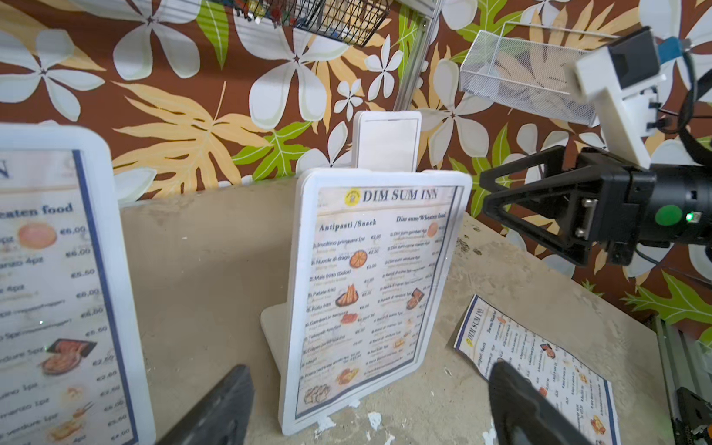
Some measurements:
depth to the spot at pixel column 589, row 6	52.8 cm
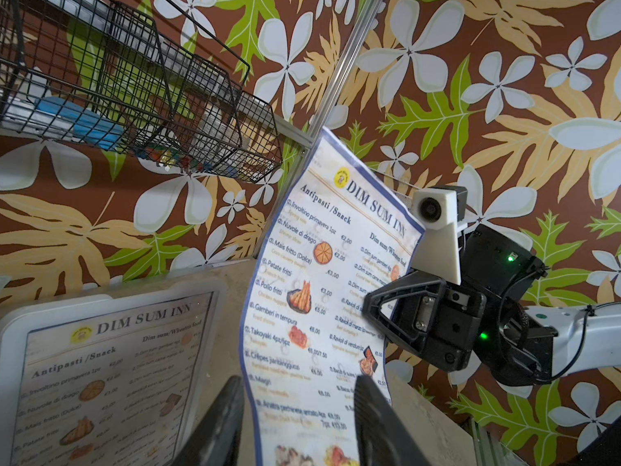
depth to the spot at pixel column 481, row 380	69.9 cm
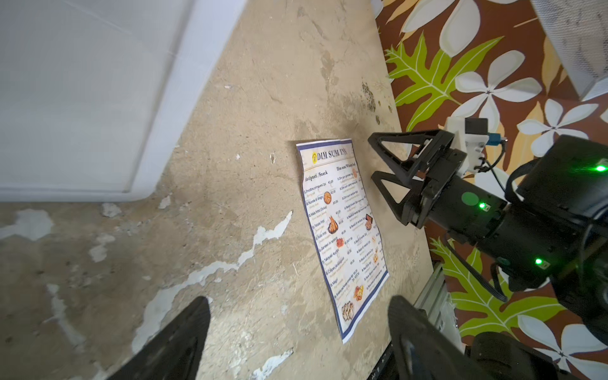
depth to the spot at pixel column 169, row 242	13.5 cm
